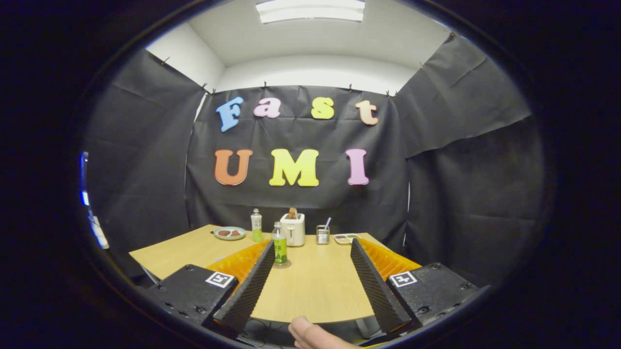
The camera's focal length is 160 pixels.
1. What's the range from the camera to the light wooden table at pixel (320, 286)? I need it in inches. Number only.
14.6
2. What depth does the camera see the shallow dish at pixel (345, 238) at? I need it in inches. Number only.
32.8
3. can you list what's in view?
there's a wooden table with bottles, a toaster, a plate and a small holder on it, plus gripper jaws, part of a hand, black curtains, colorful letters and a ceiling light.
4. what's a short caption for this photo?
gripper's view of a tabletop setup
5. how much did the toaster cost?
can't tell from the photo
